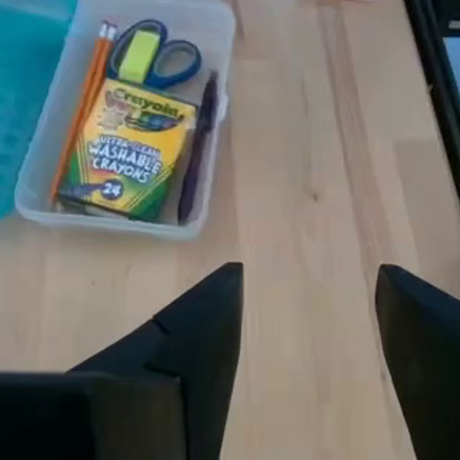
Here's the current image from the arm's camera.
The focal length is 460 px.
How much left-right adjustment before the fingers are lined up with the yellow-green crayon box seen at (126, 146)?
Approximately 0.12 meters left.

Based on this wrist cam shot, is the dark purple pen seen at (197, 139) left of where the TCP is now? Yes or no?
yes

Approach-axis distance from fingertips to the yellow-green crayon box seen at (126, 146), please.
0.23 meters.

Forward distance along the gripper's axis, fingertips to the dark purple pen seen at (197, 139)?
0.27 meters ahead.

